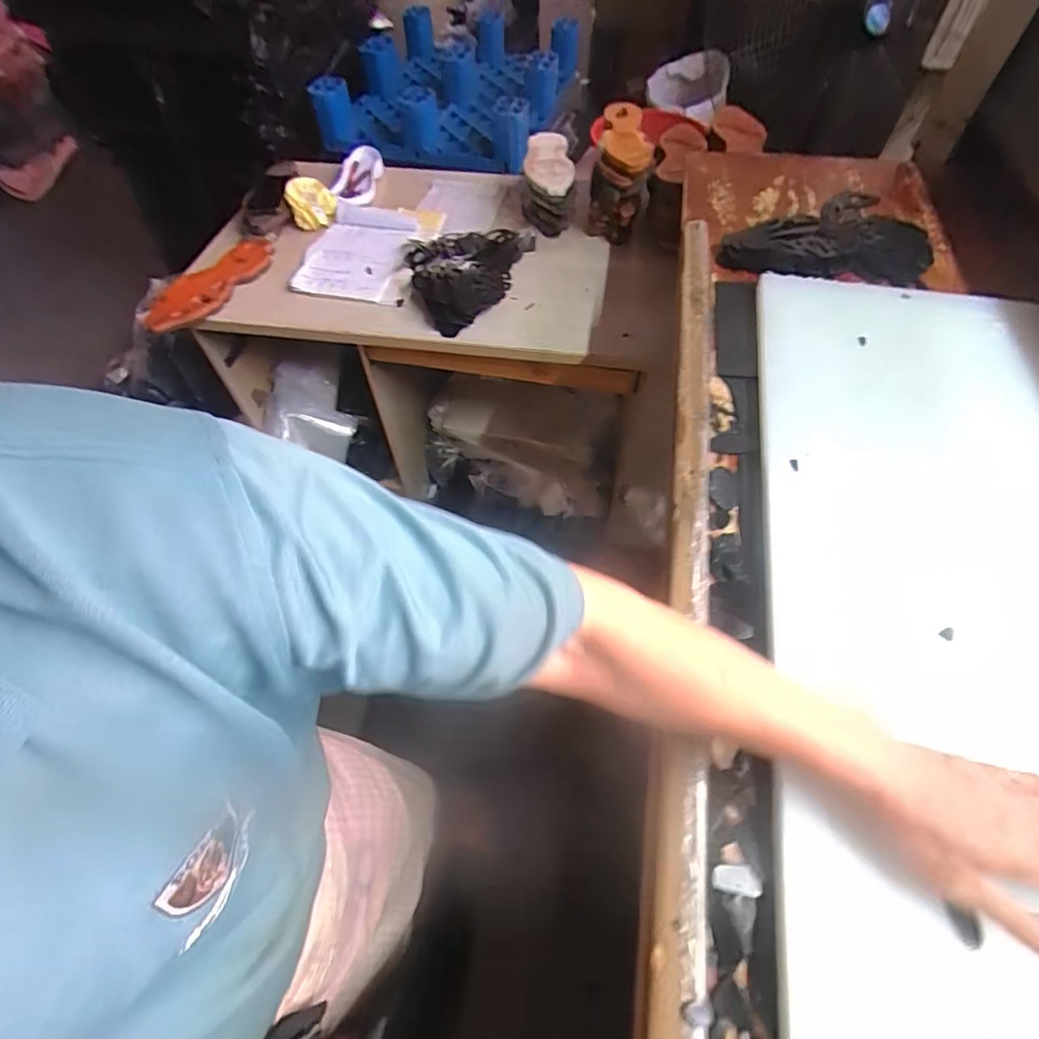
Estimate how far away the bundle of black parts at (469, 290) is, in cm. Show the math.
Endpoints: (407, 248), (534, 248)
True size ≈ 26.2 cm
Size in pixels = 534 − 407 = 127 px
Focal length ≈ 520 px
Depth = focal length × true size / size in pixels = 520 × 26.2 / 127 = 107.3 cm
